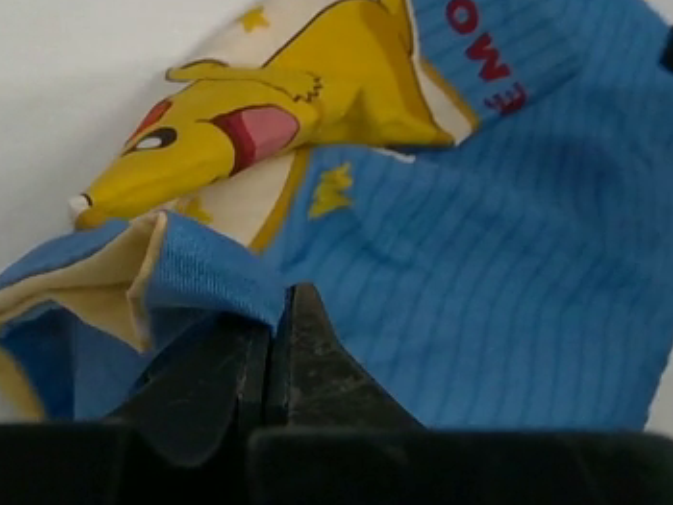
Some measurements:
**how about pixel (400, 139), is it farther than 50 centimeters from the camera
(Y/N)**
N

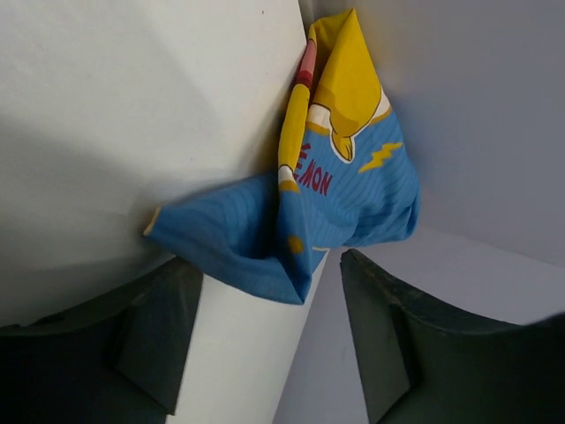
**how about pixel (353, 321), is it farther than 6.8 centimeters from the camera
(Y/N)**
Y

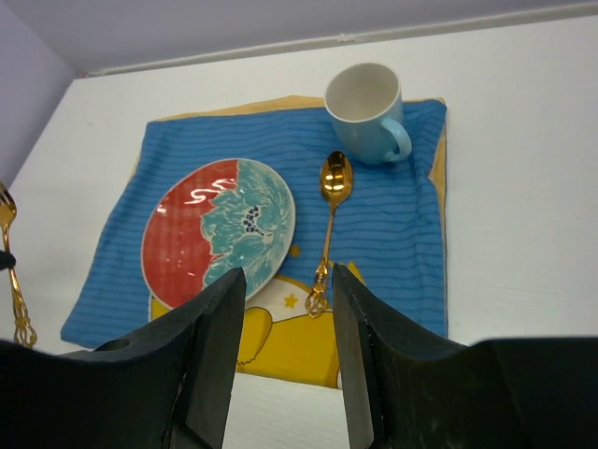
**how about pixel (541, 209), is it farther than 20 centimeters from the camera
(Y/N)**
Y

